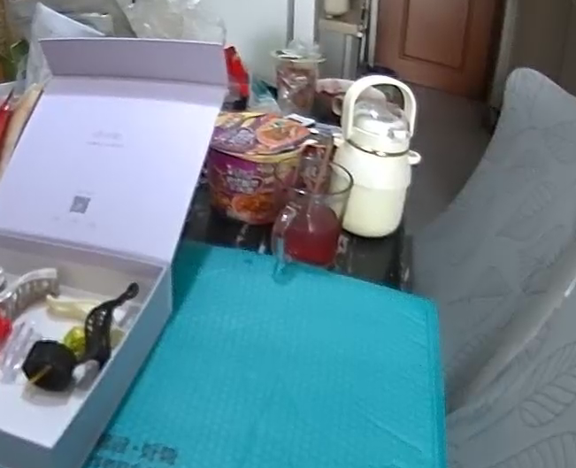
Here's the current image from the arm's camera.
the black scrunchie at <49, 363> to the teal bubble mailer at <216, 418> dist ... 14.8 centimetres.
3D distance between the spot at pixel <19, 66> and the white jug at <374, 157> ... 56.4 centimetres.
closest between the white jug at <374, 157> and the teal bubble mailer at <216, 418> ... The teal bubble mailer.
the black scrunchie at <49, 363> depth from viewpoint ... 40.5 centimetres.
the spot at pixel <311, 187> distance to camera ... 62.3 centimetres.
camera range gap the spot at pixel <389, 297> over the spot at pixel <346, 368> ... 7.9 centimetres.
closer to camera (the spot at pixel <393, 171> vs the spot at pixel <187, 303>) ... The spot at pixel <187, 303>.
depth to the spot at pixel <19, 66> ... 77.5 centimetres.
